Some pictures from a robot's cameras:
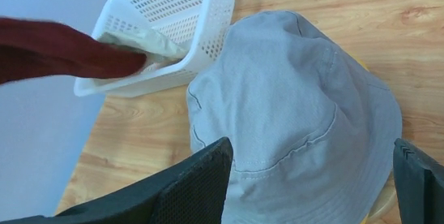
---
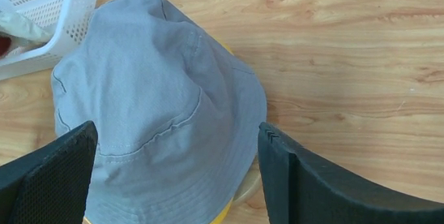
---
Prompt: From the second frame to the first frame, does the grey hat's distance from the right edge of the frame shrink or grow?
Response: shrink

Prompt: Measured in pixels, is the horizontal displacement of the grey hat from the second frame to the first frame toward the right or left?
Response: right

